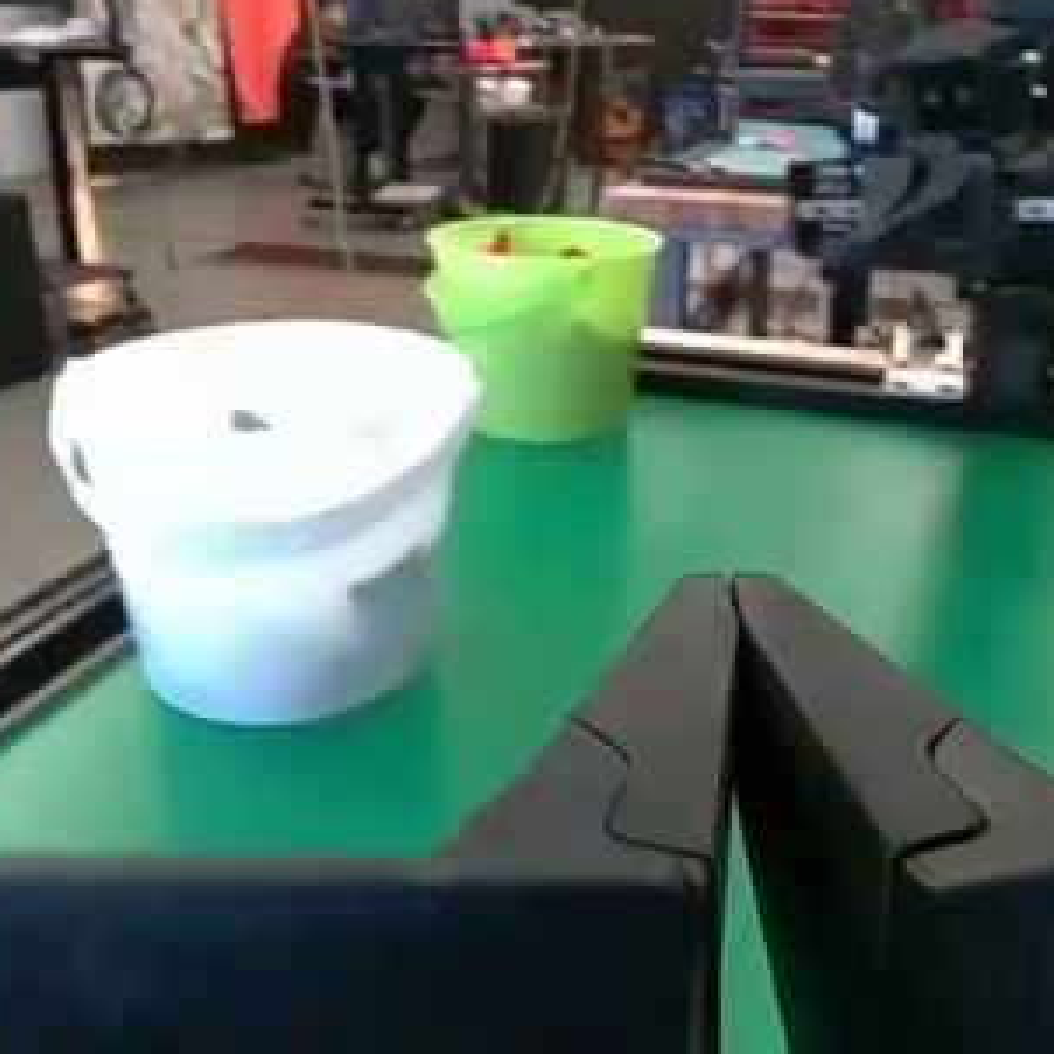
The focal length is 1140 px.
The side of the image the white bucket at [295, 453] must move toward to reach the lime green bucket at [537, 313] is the right.
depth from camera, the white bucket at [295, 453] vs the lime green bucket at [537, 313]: closer
